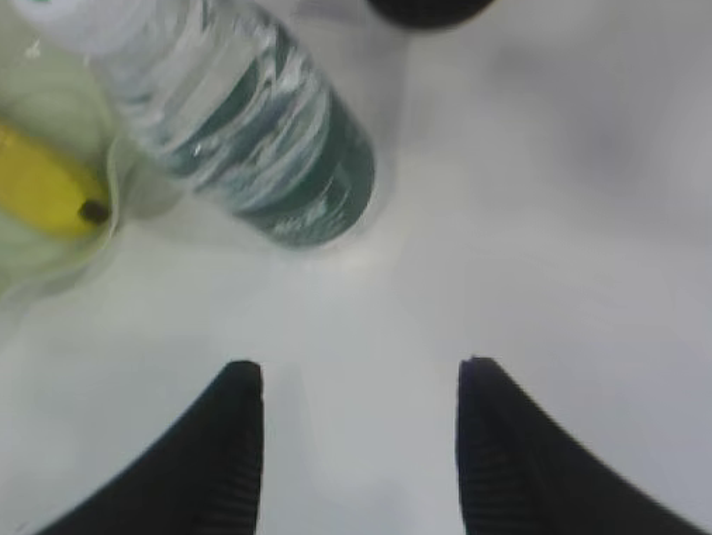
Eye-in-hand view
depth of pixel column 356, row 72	32.6cm
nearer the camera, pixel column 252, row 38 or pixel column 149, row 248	Pixel column 252, row 38
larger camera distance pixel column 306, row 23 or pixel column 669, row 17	Pixel column 306, row 23
